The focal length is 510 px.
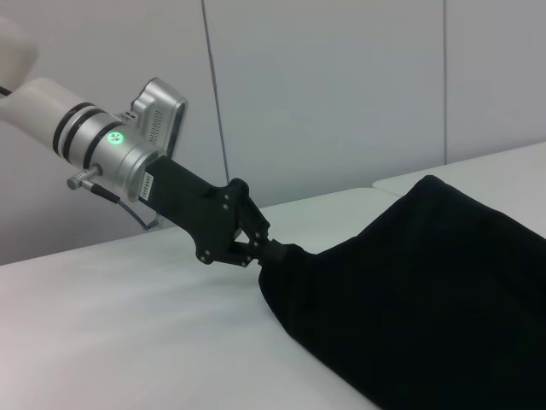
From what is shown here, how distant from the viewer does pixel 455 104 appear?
3.018 feet

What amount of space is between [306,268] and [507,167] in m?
0.512

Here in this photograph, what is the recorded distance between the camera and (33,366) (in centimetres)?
41.9

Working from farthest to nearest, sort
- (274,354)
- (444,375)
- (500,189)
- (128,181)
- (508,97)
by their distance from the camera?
(508,97) → (500,189) → (128,181) → (274,354) → (444,375)

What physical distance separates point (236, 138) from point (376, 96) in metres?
0.249

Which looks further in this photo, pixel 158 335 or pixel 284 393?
pixel 158 335

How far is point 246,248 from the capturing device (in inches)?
18.83

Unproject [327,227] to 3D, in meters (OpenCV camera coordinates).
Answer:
(0.064, 0.028, 0.669)

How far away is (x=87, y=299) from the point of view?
534 millimetres

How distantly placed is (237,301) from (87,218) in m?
0.379

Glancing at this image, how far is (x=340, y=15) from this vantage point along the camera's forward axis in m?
0.809

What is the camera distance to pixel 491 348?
0.361 meters

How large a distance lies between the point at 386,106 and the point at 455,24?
176 millimetres

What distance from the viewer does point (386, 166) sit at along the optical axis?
2.993 ft

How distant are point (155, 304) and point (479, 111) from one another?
0.702 m

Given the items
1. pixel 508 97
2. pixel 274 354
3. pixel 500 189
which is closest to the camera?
pixel 274 354

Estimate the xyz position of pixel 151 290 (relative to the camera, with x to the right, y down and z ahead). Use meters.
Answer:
(-0.131, 0.088, 0.537)

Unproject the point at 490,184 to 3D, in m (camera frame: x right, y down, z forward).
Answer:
(0.315, -0.032, 0.771)

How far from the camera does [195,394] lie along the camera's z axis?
0.362m

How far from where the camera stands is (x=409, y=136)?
0.909 meters

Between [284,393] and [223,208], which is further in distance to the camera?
[223,208]

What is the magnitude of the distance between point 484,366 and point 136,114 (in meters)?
0.394
